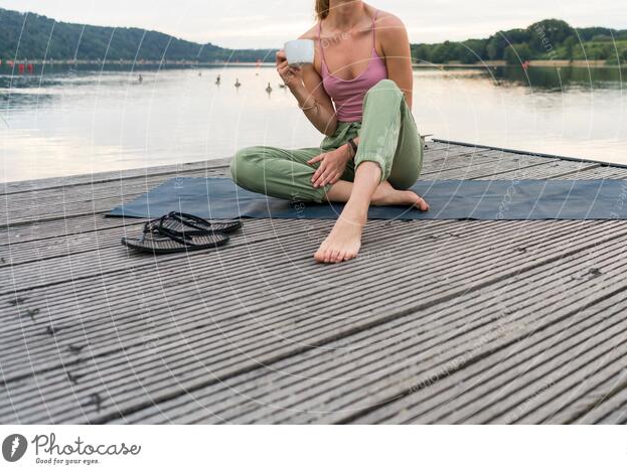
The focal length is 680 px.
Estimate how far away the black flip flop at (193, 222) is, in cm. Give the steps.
Edge pixels: (148, 221), (242, 225)
True size ≈ 36.3 cm
Apparent size = √((242 − 148)² + (225 − 221)²) = 94 px
Depth = focal length × true size / apparent size = 680 × 36.3 / 94 = 262.6 cm
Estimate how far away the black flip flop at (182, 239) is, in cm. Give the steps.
Edge pixels: (121, 242), (229, 236)
True size ≈ 39.2 cm
Apparent size = √((229 − 121)² + (242 − 236)²) = 108 px
Depth = focal length × true size / apparent size = 680 × 39.2 / 108 = 246.8 cm
